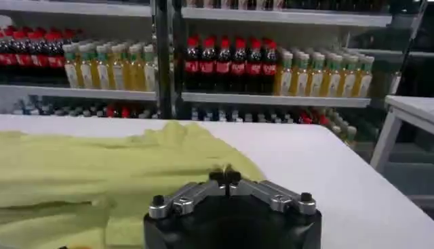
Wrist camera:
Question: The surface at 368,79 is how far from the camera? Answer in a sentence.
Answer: Seen from the camera, the surface at 368,79 lies at a depth of 41 inches.

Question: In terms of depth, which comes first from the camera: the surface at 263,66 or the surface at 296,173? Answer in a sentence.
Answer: Out of the surface at 263,66 and the surface at 296,173, closest to the camera is the surface at 296,173.

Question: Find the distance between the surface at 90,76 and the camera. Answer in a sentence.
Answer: The depth of the surface at 90,76 is 40 inches.

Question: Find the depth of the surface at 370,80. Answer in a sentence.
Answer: The surface at 370,80 lies at roughly 41 inches from the camera.

